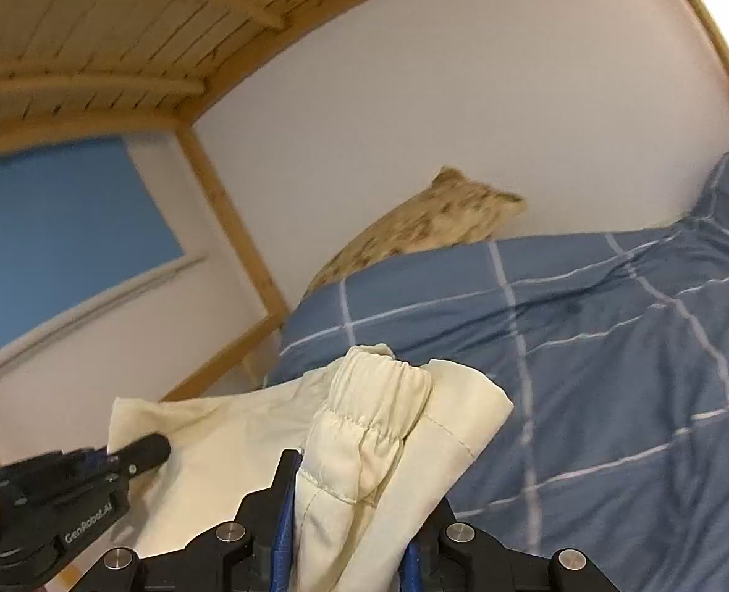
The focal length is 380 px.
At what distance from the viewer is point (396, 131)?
1.102 metres

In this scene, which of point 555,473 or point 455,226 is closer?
point 555,473

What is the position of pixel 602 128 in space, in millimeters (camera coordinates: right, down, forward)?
(692, -520, 885)

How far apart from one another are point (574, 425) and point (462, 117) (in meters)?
0.931

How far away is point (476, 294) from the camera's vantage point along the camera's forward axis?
749 millimetres

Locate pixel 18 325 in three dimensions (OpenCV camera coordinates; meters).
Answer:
(-0.799, 0.028, 0.613)

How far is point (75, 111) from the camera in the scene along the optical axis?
81.3 centimetres

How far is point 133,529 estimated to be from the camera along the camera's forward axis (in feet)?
0.469

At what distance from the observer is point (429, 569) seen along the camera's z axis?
0.064m

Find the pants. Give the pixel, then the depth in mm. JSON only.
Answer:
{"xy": [375, 426], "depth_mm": 90}

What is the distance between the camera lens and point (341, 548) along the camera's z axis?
3.16 inches

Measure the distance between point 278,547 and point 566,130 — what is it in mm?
1191

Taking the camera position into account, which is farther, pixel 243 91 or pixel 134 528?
pixel 243 91

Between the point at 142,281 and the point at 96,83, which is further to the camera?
the point at 142,281

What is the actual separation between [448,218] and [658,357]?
525 mm

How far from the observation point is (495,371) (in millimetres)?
600

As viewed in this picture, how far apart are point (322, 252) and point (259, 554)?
1269 mm

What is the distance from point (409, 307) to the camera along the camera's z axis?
2.517 feet
